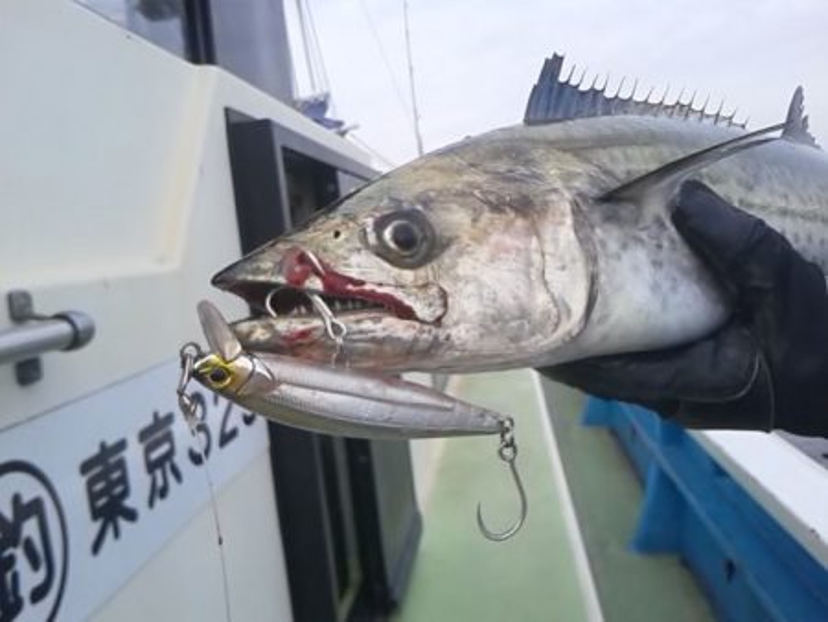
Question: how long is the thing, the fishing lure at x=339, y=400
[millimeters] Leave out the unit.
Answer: 105

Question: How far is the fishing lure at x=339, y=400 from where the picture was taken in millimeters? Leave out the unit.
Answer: 357

